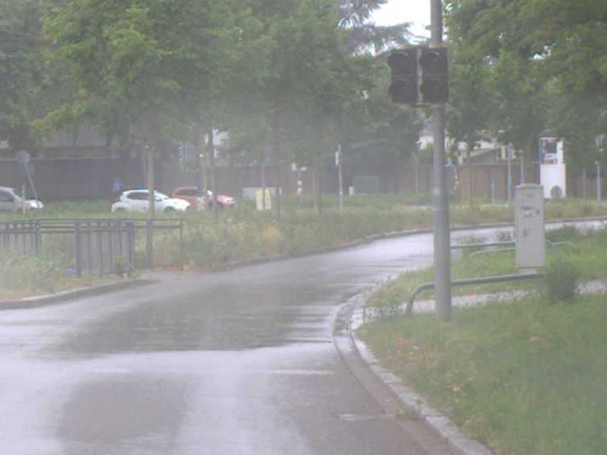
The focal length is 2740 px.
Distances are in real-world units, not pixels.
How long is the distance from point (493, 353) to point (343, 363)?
8.75 feet

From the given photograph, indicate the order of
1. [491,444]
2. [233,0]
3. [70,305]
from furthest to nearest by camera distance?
[233,0] > [70,305] > [491,444]

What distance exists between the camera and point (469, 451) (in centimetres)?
1672

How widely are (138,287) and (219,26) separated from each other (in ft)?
39.2

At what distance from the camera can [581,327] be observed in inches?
948

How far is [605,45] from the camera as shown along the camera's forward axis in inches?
2187

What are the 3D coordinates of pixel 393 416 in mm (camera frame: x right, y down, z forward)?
(627, 1316, 19271)

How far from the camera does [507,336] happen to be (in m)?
24.4

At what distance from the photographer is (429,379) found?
21885 mm

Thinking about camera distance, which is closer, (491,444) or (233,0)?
(491,444)

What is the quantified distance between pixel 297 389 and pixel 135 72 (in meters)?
31.7

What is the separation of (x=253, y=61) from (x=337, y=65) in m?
19.8

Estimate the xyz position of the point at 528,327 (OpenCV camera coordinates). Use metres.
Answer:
(2.02, 0.89, 24.88)

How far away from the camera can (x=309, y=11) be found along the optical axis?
6676 centimetres

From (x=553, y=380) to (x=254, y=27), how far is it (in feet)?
116

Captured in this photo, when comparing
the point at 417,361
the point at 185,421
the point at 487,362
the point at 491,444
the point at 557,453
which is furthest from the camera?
the point at 417,361

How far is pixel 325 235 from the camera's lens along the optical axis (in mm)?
61459

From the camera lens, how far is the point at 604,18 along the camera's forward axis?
57126 millimetres

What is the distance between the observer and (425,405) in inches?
789

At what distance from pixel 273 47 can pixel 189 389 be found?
1505 inches

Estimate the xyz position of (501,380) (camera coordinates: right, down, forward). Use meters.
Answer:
(1.51, 1.16, 21.11)

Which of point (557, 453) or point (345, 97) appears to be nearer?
point (557, 453)

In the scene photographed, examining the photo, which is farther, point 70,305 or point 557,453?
point 70,305
